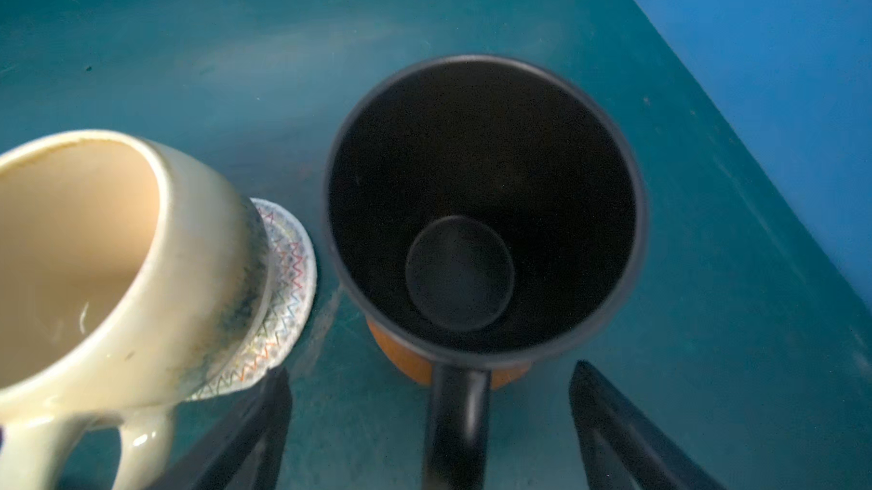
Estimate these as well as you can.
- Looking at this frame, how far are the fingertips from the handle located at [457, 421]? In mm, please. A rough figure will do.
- Right now, the handle located at [457, 421] is 18 mm from the gripper tips.
